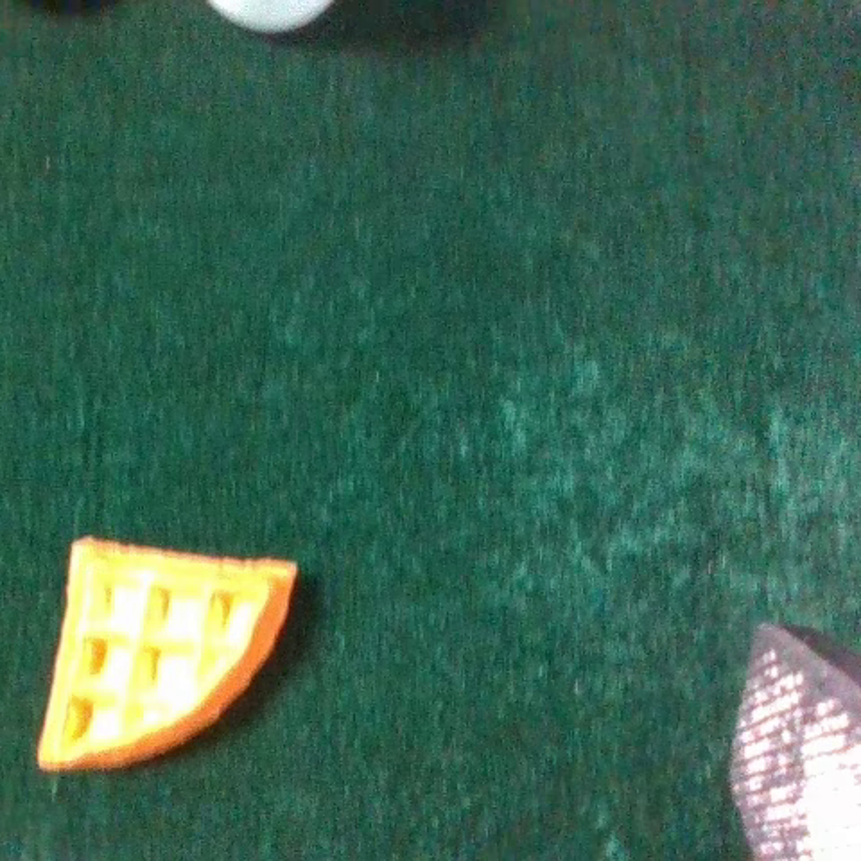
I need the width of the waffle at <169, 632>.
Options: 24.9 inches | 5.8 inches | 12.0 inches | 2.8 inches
2.8 inches
